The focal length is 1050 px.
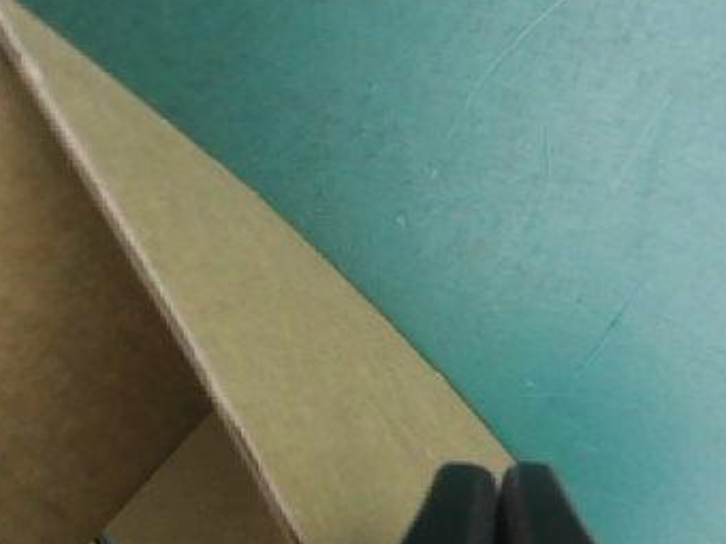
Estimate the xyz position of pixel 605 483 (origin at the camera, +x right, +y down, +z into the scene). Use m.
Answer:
(0.067, 0.059, 0.287)

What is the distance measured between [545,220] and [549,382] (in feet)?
0.150

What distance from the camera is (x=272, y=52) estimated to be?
0.311 meters

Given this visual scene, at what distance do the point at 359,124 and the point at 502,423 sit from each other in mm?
95

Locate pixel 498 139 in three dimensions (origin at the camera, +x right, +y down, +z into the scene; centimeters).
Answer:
(3.8, -3.8, 29.7)

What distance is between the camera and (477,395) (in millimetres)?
295

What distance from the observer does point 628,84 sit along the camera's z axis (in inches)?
11.47

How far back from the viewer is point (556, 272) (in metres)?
0.292

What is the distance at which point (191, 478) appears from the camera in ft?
0.964

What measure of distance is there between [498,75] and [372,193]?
49 mm

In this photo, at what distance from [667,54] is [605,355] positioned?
0.284 ft

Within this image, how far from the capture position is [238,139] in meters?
0.311

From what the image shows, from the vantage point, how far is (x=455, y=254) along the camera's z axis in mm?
297

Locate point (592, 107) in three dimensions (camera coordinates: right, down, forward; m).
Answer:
(0.065, -0.047, 0.293)

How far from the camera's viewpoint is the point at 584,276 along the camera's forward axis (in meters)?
0.291

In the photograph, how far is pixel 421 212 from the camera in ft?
0.984
